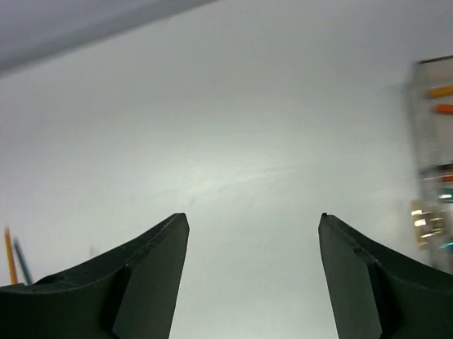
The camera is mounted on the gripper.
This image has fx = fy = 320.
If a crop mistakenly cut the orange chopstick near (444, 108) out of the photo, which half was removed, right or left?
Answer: right
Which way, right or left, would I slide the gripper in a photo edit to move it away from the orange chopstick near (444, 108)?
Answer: left
